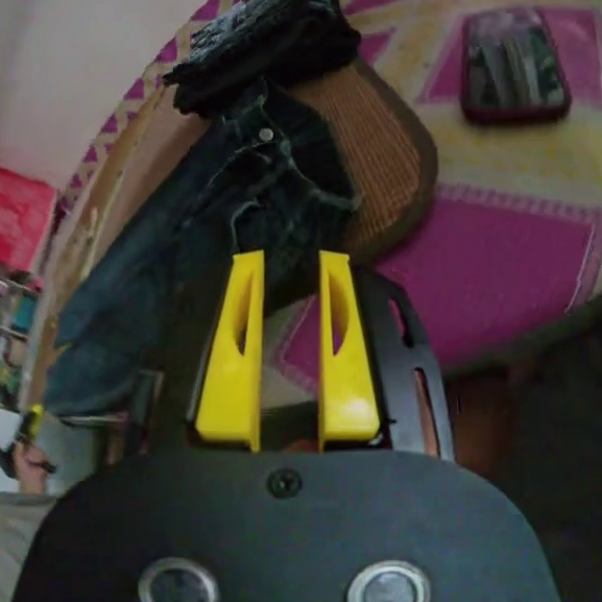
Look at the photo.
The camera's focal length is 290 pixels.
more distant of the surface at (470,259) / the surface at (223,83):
surface at (223,83)
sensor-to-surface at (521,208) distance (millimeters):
214
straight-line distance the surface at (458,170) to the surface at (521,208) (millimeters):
79
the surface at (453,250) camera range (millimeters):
248
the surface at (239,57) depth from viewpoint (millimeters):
413
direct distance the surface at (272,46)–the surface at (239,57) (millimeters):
79
